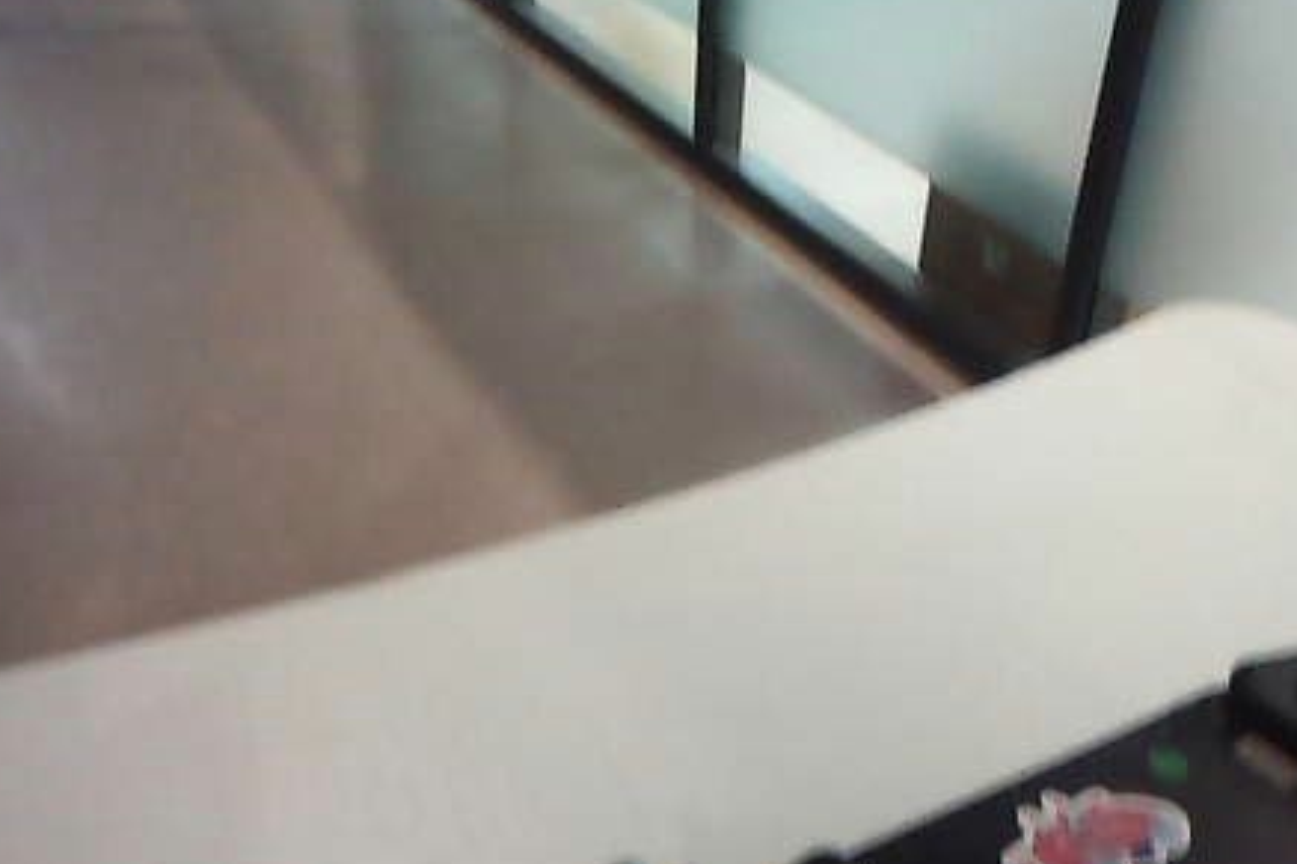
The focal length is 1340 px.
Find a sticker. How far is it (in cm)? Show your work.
Pixel: (1087, 844)
Edge pixels: (1023, 834), (1179, 860)
Apparent span = √((1179 - 1023)² + (860 - 834)²) = 158 px
Physical span ≈ 3.7 cm
Depth = focal length · physical span / apparent span = 1340 · 3.7 / 158 = 31.4 cm
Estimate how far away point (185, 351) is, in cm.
166.5
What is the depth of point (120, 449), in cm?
148.9
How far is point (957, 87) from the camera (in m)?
1.730
